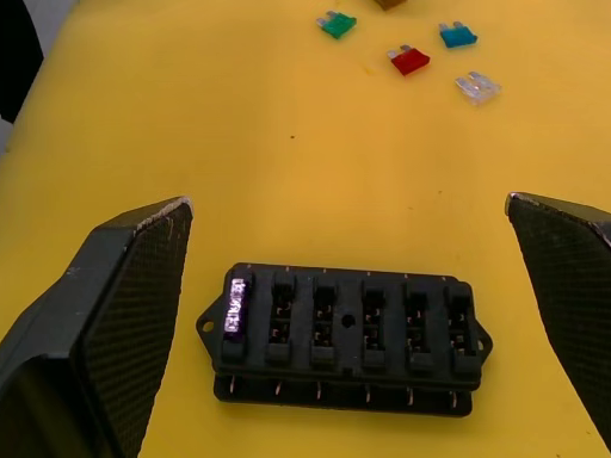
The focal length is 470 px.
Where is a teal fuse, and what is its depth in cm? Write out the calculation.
Location: (458, 35)
Endpoints: (441, 36), (471, 32)
Size in the image = √((471 − 441)² + (36 − 32)²) = 30 px
Real size ≈ 1.8 cm
Distance = focal length × real size / size in the image = 470 × 1.8 / 30 = 28.2 cm
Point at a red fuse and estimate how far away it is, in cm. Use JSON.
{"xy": [408, 59], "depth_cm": 25.7}
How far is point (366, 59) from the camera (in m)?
0.259
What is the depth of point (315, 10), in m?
0.278
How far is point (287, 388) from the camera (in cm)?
16.0
